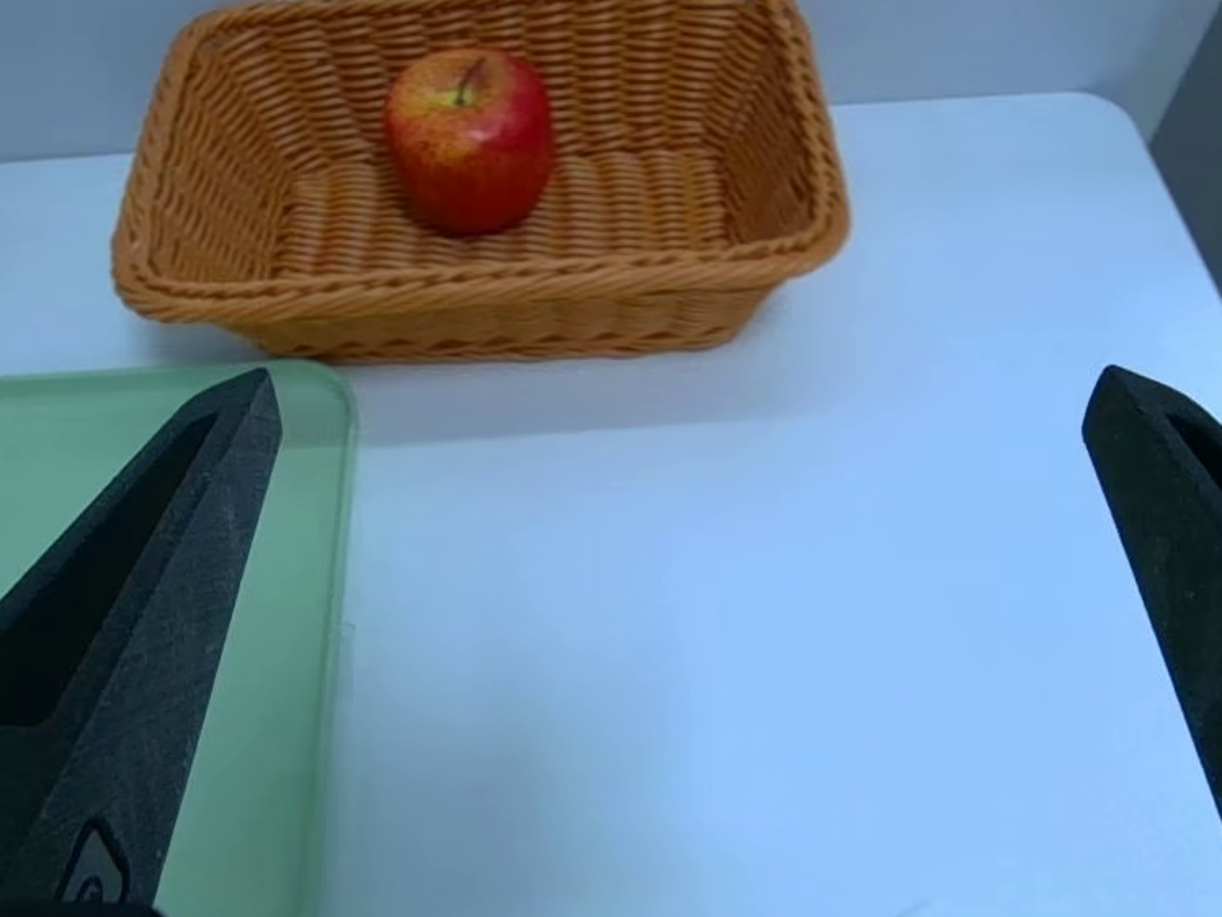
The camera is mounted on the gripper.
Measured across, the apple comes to 2.9 inches.
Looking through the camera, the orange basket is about 20.6 inches away.
